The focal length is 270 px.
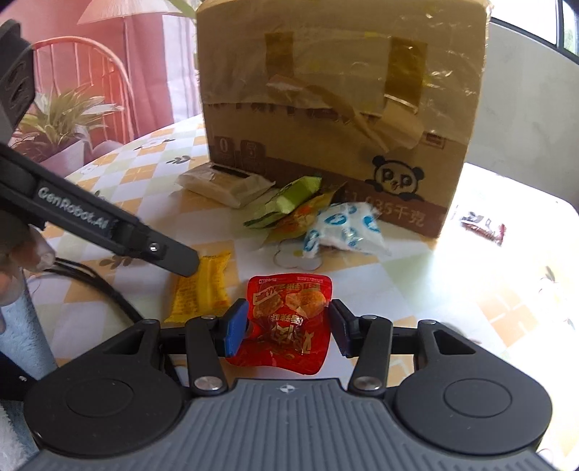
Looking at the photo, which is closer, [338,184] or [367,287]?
[367,287]

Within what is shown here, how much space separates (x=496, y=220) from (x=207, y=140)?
37.0 centimetres

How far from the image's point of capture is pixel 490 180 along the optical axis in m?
0.345

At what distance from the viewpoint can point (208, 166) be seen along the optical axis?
312 millimetres

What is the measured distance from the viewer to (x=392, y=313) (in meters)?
0.171

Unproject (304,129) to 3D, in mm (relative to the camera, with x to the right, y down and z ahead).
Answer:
(14, -104, 237)

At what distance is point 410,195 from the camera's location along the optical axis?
0.720 ft

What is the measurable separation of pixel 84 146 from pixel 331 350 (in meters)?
0.613

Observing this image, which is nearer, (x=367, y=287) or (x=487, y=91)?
(x=367, y=287)

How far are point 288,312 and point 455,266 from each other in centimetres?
16.1

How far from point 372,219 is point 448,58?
14.0 centimetres

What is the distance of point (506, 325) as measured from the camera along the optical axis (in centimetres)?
15.0

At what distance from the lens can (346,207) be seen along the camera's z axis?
211mm

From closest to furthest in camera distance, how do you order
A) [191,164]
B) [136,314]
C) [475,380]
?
[475,380] < [136,314] < [191,164]

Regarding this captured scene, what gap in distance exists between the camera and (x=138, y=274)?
20.1 cm

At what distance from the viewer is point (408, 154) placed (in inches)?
7.84

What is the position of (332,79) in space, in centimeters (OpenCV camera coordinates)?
(3.5, -13.3, 19.2)

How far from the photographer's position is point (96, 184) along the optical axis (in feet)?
1.129

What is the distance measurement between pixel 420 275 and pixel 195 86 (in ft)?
2.378

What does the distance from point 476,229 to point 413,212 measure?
3.59 inches

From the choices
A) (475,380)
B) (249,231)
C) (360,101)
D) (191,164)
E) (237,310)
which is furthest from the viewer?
(191,164)

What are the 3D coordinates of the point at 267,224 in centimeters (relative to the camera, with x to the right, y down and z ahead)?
(-1.9, -1.5, 23.6)

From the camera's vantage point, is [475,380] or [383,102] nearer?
[475,380]
